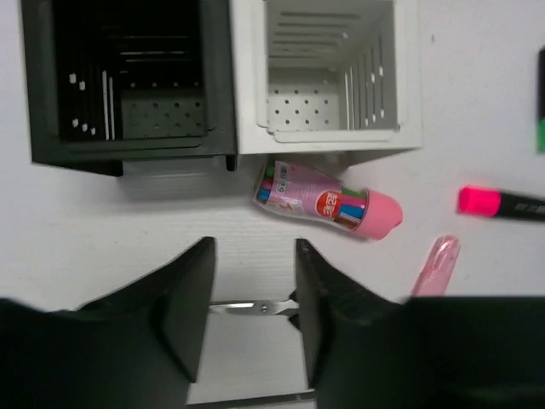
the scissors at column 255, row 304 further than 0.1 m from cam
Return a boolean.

true

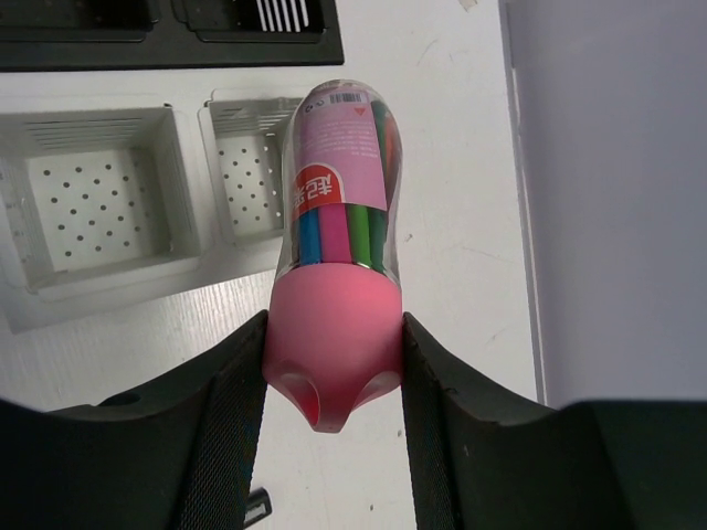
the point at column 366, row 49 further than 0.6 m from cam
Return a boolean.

false

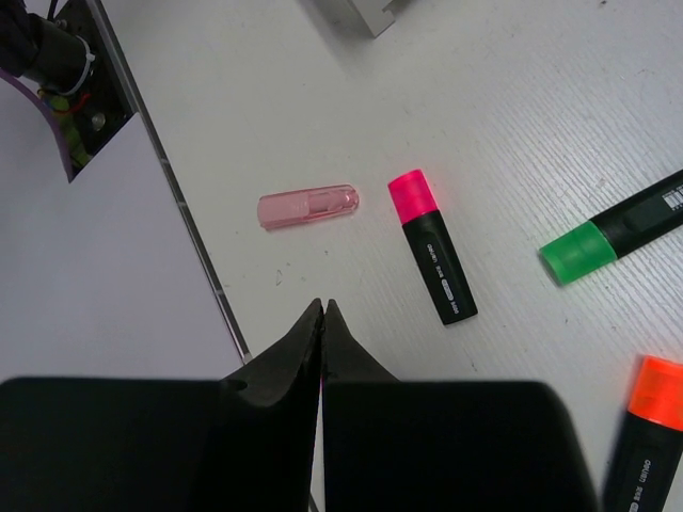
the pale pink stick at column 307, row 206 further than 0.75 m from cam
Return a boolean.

false

